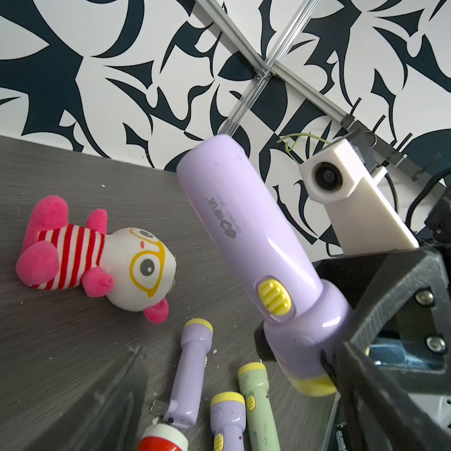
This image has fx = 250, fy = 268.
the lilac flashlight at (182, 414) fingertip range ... 0.249 meters
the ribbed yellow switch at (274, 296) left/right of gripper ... right
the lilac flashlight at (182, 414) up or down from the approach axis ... down
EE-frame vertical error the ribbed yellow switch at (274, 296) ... up by 0.009 meters
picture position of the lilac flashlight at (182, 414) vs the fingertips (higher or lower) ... lower
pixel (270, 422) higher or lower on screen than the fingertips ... lower
